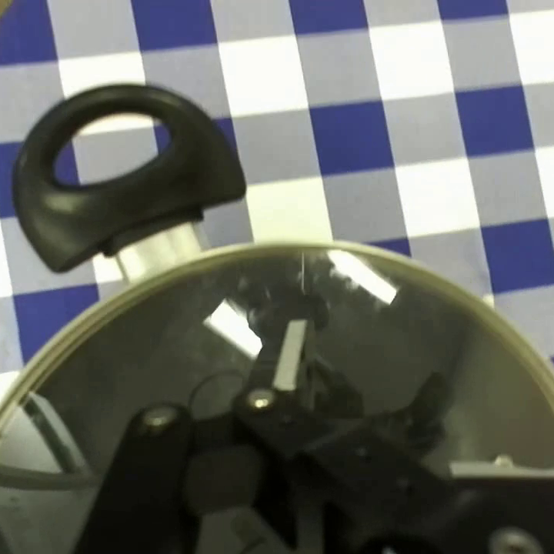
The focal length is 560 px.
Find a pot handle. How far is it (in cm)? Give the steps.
Pixel: (128, 203)
Opposite edges: (13, 206), (219, 125)
Apparent span = sqrt((219 - 13)^2 + (206 - 125)^2) = 221 px
Physical span ≈ 8.2 cm
Distance = focal length * physical span / apparent span = 560 * 8.2 / 221 = 20.8 cm
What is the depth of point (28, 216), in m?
0.21
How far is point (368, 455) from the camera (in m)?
0.09
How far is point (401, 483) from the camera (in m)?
0.09
